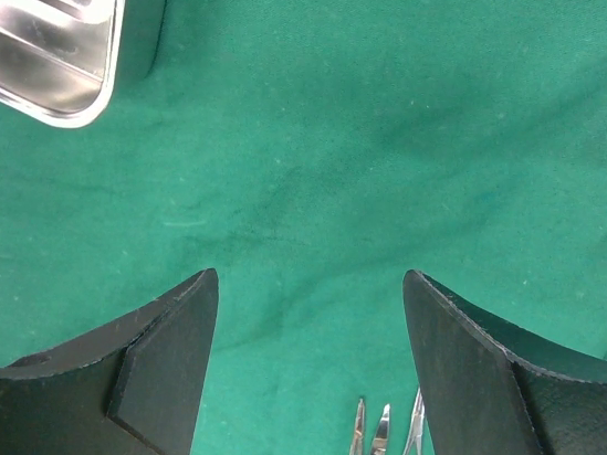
farther from camera (the point at (82, 182) vs the point at (499, 139)): point at (82, 182)
